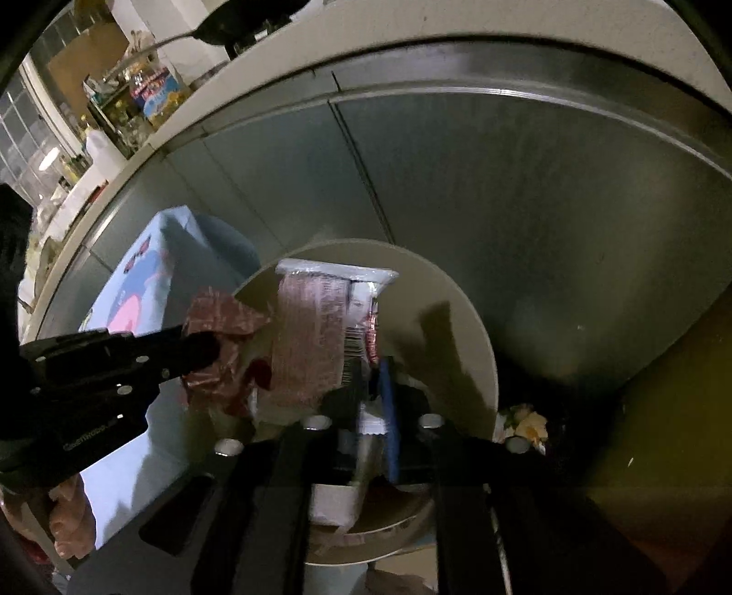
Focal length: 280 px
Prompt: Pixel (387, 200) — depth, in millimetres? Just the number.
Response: 281

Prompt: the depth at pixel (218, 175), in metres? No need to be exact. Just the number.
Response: 0.50

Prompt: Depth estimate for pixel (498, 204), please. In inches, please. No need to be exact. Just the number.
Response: 8

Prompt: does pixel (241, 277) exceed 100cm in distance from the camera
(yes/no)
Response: No.

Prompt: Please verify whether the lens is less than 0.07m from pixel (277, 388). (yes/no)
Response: No.

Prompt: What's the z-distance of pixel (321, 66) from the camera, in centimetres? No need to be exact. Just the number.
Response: 17

